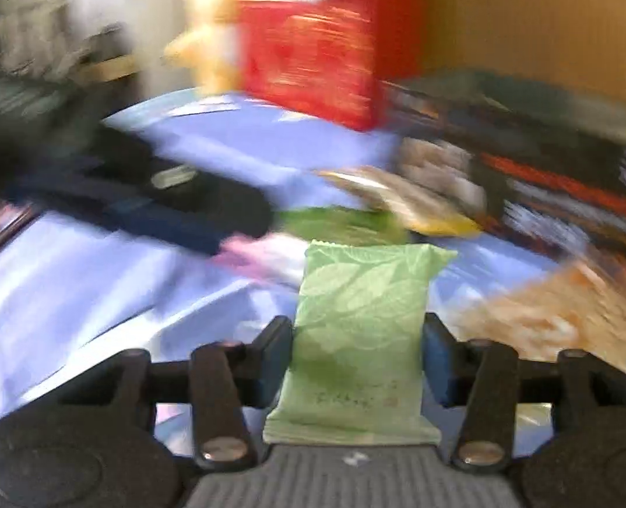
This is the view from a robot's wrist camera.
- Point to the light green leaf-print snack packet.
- (364,309)
